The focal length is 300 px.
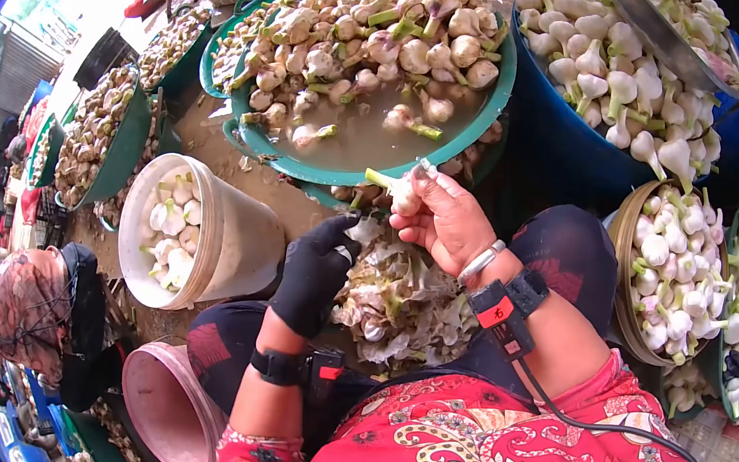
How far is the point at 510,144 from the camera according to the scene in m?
0.620

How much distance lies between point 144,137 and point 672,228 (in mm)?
1333

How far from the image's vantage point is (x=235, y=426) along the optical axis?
243mm

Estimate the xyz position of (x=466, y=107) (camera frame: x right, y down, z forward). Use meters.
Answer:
(0.153, -0.202, 0.432)

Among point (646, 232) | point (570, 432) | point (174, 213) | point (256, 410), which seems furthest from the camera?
point (174, 213)

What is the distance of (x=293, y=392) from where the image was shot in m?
0.278

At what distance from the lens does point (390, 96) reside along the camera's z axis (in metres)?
0.482

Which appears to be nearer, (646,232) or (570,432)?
(570,432)

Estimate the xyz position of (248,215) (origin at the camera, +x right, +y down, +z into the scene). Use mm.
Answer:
(-274, -36, 627)

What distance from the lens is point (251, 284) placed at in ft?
2.109

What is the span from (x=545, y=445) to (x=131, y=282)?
0.744 m

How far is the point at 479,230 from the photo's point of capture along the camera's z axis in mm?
261

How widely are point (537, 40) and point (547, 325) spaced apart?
1.616 ft

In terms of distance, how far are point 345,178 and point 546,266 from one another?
0.302 metres

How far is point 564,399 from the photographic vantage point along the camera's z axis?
196 mm

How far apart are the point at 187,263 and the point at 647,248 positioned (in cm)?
79.6

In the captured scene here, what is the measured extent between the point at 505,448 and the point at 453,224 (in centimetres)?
20.1

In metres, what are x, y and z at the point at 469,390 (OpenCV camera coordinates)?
(0.109, 0.178, 0.280)

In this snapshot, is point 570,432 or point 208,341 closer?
point 570,432

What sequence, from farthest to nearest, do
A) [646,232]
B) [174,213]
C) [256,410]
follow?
[174,213], [646,232], [256,410]

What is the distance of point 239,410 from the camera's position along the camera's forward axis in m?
0.258

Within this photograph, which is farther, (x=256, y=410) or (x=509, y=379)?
(x=509, y=379)

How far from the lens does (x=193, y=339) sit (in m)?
0.327
